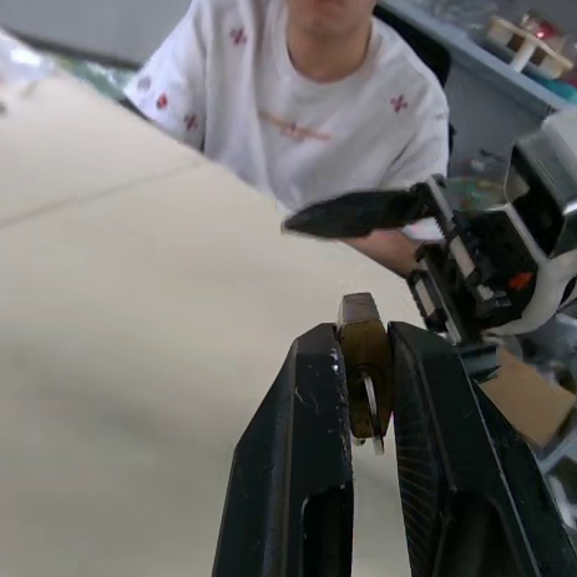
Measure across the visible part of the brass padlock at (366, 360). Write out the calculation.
Physical size ≈ 3.5 cm
Edge pixels: (357, 293), (379, 451)
Size in pixels = √((379 − 357)² + (451 − 293)²) = 160 px
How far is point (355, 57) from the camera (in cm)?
70.1
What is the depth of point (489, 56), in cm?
121.4
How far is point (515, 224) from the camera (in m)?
0.207
